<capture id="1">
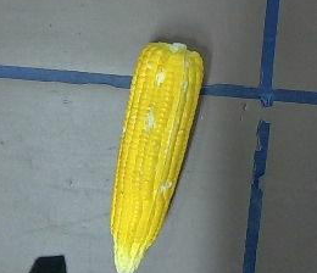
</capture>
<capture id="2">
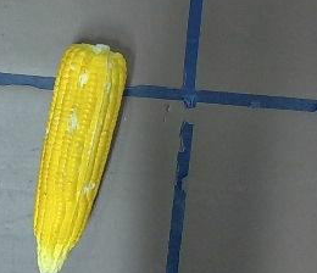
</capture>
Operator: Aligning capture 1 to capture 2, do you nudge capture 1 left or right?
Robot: Left.
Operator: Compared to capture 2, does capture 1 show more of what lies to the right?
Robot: No.
